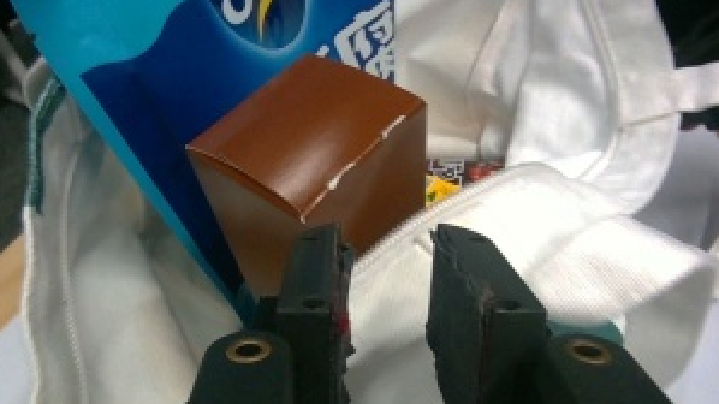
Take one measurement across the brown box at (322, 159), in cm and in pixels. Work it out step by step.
True span ≈ 7.4 cm
Endpoints: (215, 210), (424, 111)
Apparent span = √((424 − 215)² + (210 − 111)²) = 231 px
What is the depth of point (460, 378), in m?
0.086
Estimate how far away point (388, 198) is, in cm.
17.0
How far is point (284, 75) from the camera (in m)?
0.170
